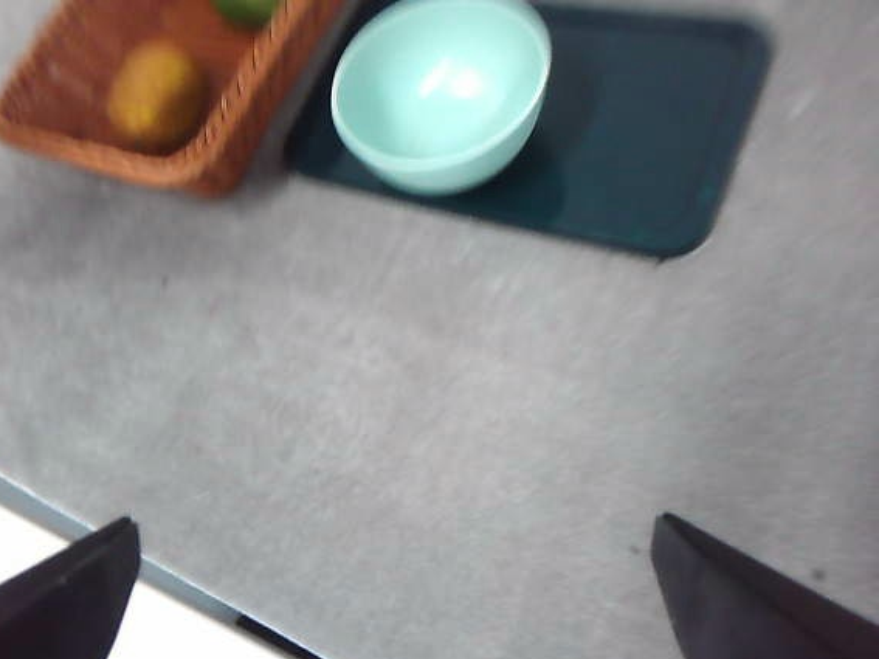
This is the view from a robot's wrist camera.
The gripper tips — how far from the wicker basket at pixel (220, 148) (centimeters)?

33.8cm

Tell me the horizontal and vertical moves to align the end effector with the mint-green bowl at pixel (441, 89). (in centimeters)

right by 2.8cm, then up by 7.7cm

Estimate the left/right move needed to align the gripper with the dark tray at pixel (647, 123). (in centimeters)

right by 14.1cm

How big is the sideways gap from the hand to the orange-brown fruit at pixel (154, 92), and which way (centimeters)?

left by 15.1cm

Moving forward 20cm along where it's aimed, does the hand stay short of the mint-green bowl at pixel (441, 89)? (Y/N)

Y

If the hand keeps moving straight where it points, how far until the fingertips are level with the dark tray at pixel (647, 123) (centimeters)?

31.4cm

Along the gripper's pointing direction, how far is the fingertip plane from the orange-brown fruit at pixel (154, 92) (centimeters)?

36.9cm

